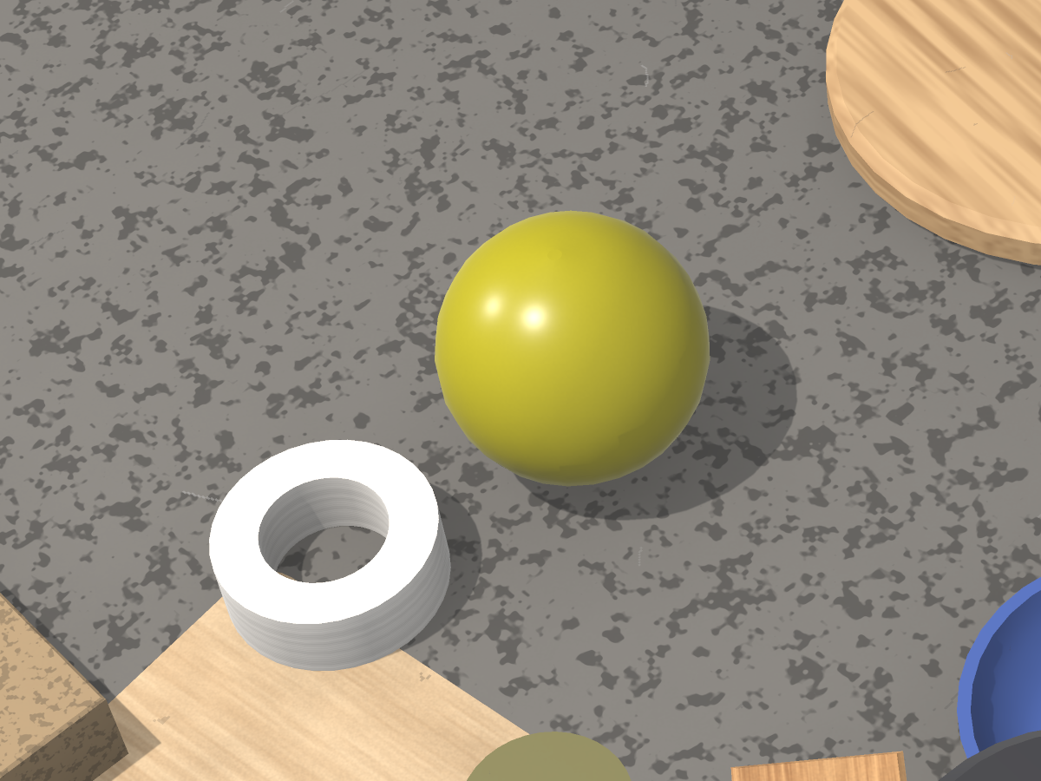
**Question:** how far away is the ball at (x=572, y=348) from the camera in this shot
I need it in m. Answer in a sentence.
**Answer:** The distance from the camera to the ball at (x=572, y=348) is 0.700 metres.

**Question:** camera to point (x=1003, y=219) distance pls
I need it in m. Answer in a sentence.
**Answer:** The distance between the camera and point (x=1003, y=219) comes out to 0.769 metres.

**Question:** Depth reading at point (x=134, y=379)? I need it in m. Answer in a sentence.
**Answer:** Measured from the camera, point (x=134, y=379) is 0.793 metres away.

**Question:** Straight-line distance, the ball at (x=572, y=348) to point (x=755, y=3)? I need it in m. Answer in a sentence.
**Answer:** Going straight from the ball at (x=572, y=348) to point (x=755, y=3) covers 0.191 metres.

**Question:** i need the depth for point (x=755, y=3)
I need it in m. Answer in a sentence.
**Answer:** Looking through the camera, point (x=755, y=3) is about 0.854 metres away.

